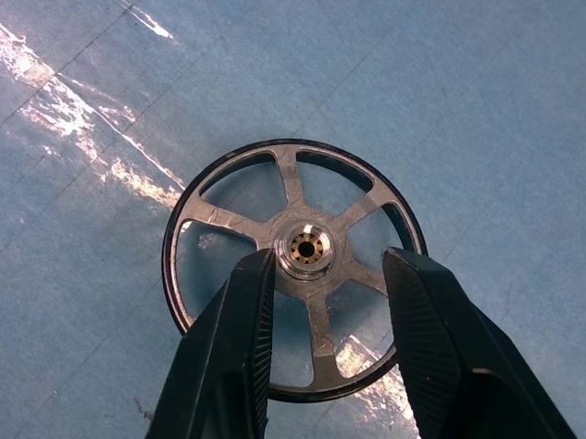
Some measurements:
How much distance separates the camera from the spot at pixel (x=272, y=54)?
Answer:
15.1 centimetres
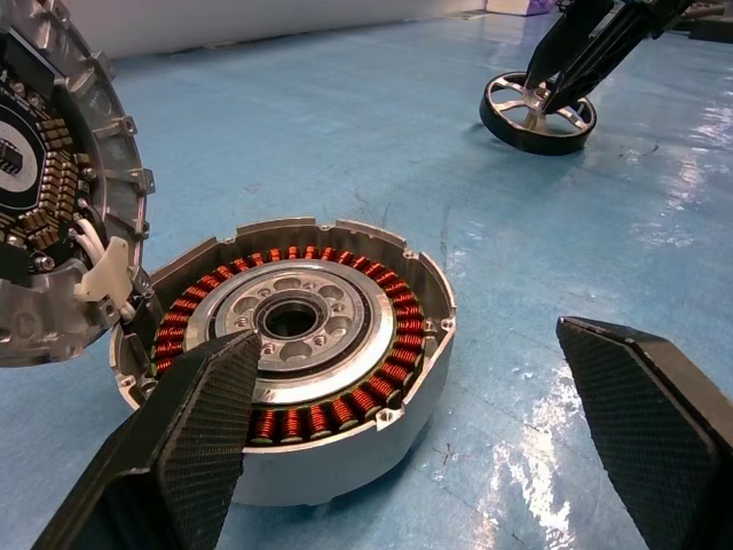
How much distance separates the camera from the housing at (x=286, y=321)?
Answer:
13.3 centimetres
